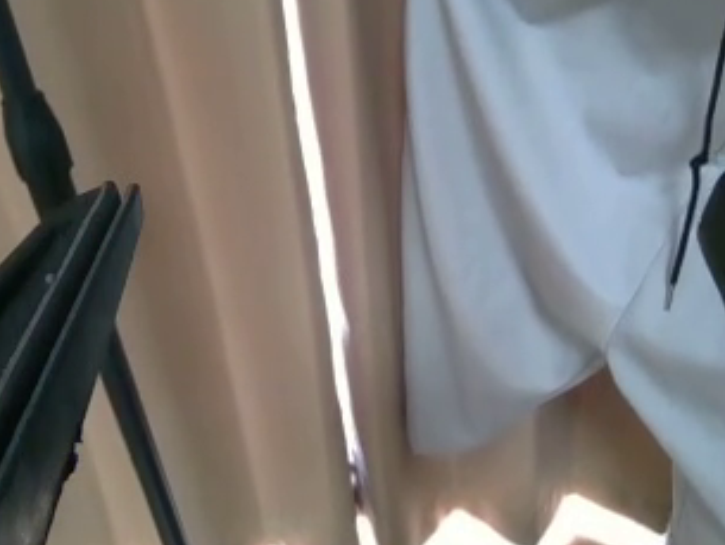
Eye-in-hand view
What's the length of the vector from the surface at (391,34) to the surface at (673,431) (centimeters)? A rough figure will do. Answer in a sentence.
The segment joining the surface at (391,34) and the surface at (673,431) has a length of 40 centimetres.

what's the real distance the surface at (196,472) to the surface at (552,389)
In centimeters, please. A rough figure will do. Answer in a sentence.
The surface at (196,472) and the surface at (552,389) sit about 50 centimetres from each other.

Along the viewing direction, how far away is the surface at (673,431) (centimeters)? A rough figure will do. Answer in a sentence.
The distance between the lens and the surface at (673,431) is 62 centimetres.

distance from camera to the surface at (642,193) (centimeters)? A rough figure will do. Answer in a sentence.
The surface at (642,193) has a depth from the camera of 58 centimetres.

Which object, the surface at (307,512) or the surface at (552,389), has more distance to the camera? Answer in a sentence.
Of the surface at (307,512) and the surface at (552,389), the one with the larger depth is the surface at (307,512).

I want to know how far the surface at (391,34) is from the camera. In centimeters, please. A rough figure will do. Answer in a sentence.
The distance between the camera and the surface at (391,34) comes out to 66 centimetres.

